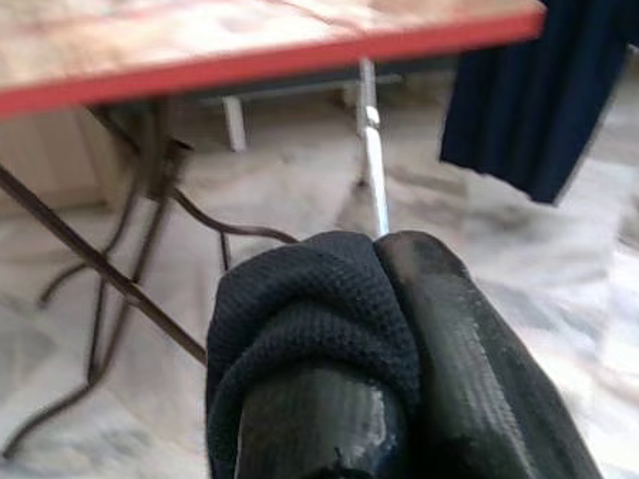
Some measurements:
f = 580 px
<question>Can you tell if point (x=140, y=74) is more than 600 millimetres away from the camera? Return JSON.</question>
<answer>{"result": false}</answer>
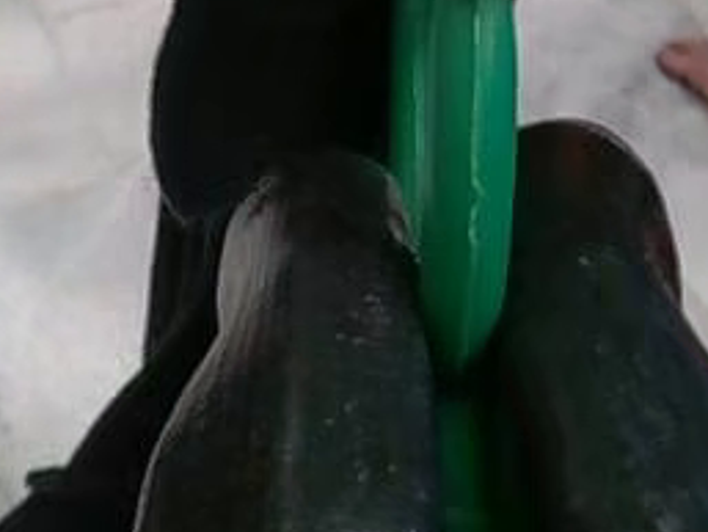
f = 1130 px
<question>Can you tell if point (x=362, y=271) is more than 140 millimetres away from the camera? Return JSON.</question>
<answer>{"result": false}</answer>
